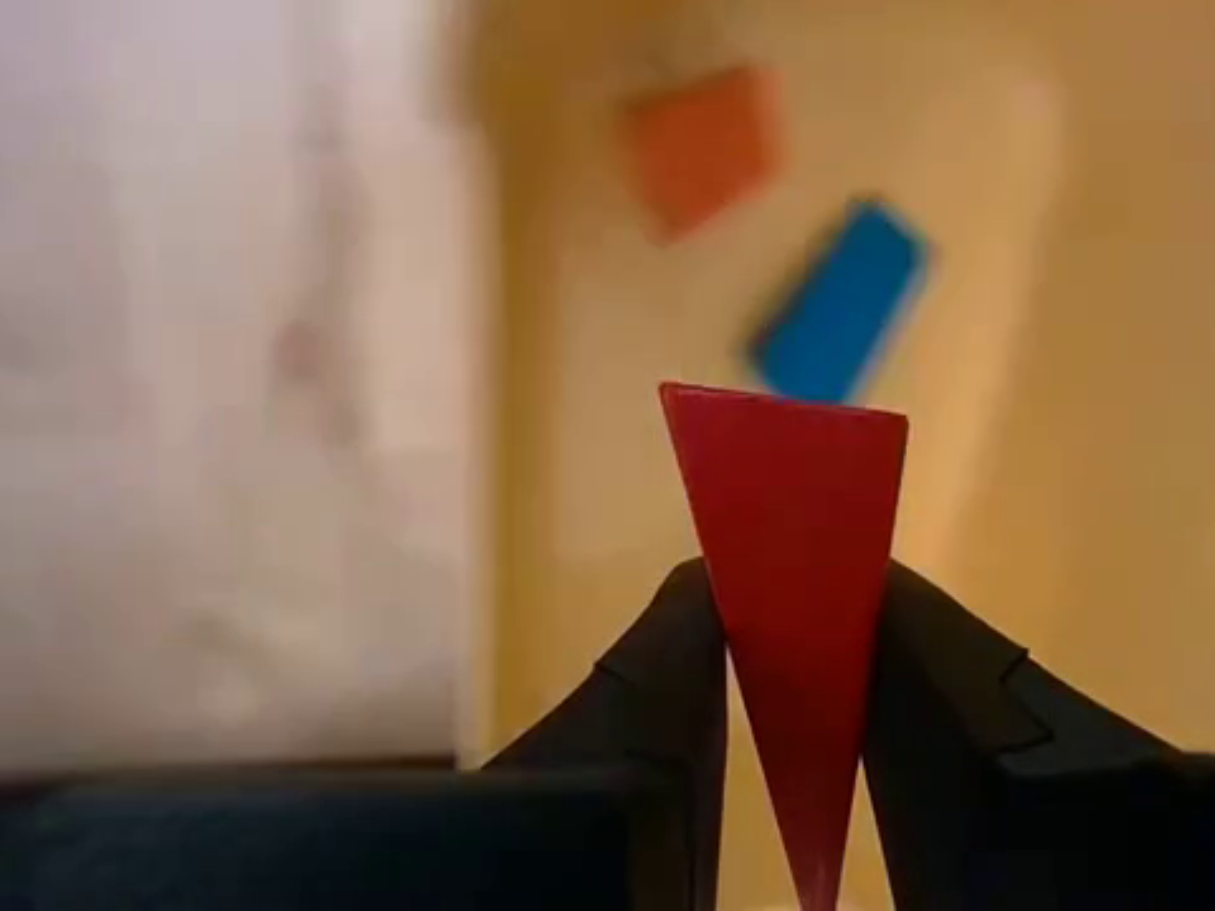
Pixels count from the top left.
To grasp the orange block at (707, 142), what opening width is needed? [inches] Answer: 1.7 in.
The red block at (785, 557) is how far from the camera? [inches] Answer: 3.1 in.
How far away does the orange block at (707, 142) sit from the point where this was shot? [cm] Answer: 22.4 cm.
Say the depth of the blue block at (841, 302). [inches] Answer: 9.7 in.
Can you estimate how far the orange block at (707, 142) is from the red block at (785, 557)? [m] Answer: 0.174 m.
